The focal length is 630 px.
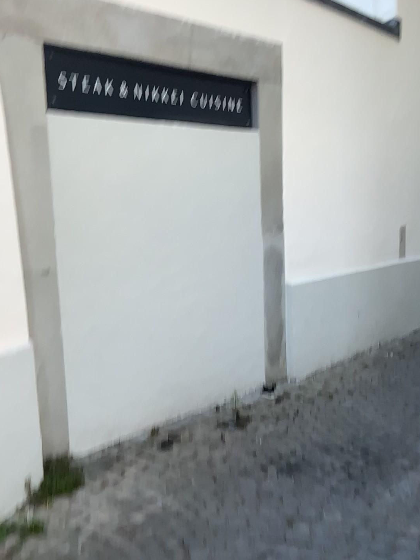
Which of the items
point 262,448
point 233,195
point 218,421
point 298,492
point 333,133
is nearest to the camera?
point 298,492

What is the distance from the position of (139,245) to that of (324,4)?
2329mm

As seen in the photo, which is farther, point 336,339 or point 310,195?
point 336,339

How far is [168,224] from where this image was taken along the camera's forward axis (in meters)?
3.31

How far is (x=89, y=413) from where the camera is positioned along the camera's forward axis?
301cm

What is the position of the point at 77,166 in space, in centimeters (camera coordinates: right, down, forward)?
(-61, -52, 288)

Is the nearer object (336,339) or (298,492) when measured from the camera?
(298,492)

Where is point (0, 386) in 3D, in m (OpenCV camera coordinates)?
(-0.80, 0.41, 2.42)

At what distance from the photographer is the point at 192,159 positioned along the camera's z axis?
3.41m

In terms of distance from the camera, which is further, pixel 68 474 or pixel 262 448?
pixel 262 448

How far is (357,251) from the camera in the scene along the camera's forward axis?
188 inches

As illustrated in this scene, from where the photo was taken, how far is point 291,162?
13.2ft

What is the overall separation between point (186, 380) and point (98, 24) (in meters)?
1.87

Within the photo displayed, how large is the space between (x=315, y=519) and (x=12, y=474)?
1.18 metres

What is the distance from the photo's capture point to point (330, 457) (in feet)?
9.53

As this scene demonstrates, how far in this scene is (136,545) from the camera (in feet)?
7.18

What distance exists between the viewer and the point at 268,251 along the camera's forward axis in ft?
12.9

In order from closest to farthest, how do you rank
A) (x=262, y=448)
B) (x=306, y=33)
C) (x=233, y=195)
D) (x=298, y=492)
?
1. (x=298, y=492)
2. (x=262, y=448)
3. (x=233, y=195)
4. (x=306, y=33)

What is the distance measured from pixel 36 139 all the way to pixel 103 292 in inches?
30.6

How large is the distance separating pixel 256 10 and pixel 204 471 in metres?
2.63

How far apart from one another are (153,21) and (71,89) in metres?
0.63

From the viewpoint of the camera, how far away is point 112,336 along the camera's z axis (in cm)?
309

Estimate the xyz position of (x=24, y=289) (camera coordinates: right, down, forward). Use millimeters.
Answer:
(-764, 38, 2607)
